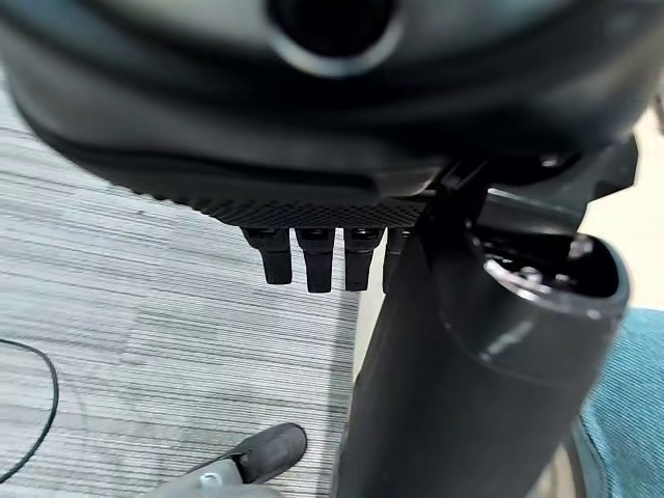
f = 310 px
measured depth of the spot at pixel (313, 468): 574 millimeters
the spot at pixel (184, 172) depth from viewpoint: 59 millimeters
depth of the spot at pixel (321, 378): 630 millimeters
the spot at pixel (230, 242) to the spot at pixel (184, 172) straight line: 659 millimeters
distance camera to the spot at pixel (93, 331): 580 millimeters
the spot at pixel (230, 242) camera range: 679 millimeters
